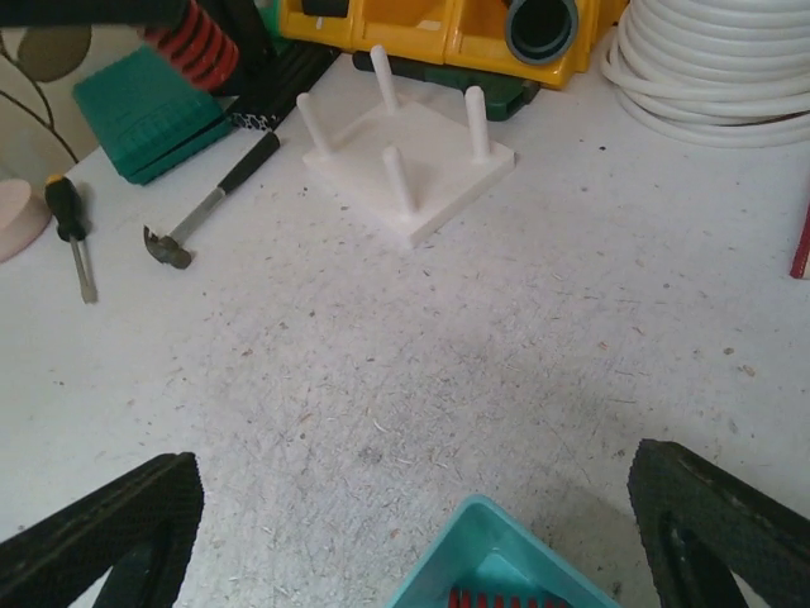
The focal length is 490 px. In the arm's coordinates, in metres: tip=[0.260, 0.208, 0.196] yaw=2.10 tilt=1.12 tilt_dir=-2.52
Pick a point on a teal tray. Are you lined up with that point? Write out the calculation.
Teal tray: at (482, 554)
Where the gripper would land, going straight down: (480, 588)
Gap right in the image ≈ 0.003 m
Gap up in the image ≈ 0.015 m
Image right, in the arm's axes = (cos(yaw), sin(yaw)) = (cos(2.10), sin(2.10)) = (-0.505, 0.863)
Image up, in the arm's axes = (-sin(yaw), cos(yaw)) = (-0.863, -0.505)
Move = gap right * image right + gap up * image up = 0.003 * (-0.505, 0.863) + 0.015 * (-0.863, -0.505) = (-0.014, -0.005) m
New position = tip + move = (0.260, 0.208) + (-0.014, -0.005) = (0.246, 0.203) m
Length of the move = sqrt((-0.014)^2 + (-0.005)^2) = 0.015 m
Lined up (within 0.02 m)? 0.015 < 0.02, so yes
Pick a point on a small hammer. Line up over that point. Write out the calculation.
Small hammer: at (167, 250)
Where the gripper would land, going straight down: (480, 588)
Gap right in the image ≈ -0.247 m
Gap up in the image ≈ 0.256 m
Image right, in the arm's axes = (cos(yaw), sin(yaw)) = (cos(2.10), sin(2.10)) = (-0.505, 0.863)
Image up, in the arm's axes = (-sin(yaw), cos(yaw)) = (-0.863, -0.505)
Move = gap right * image right + gap up * image up = -0.247 * (-0.505, 0.863) + 0.256 * (-0.863, -0.505) = (-0.096, -0.342) m
New position = tip + move = (0.260, 0.208) + (-0.096, -0.342) = (0.164, -0.134) m
Length of the move = sqrt((-0.096)^2 + (-0.342)^2) = 0.355 m
Lined up before moving (within 0.02 m)? 0.355 >= 0.02, so no
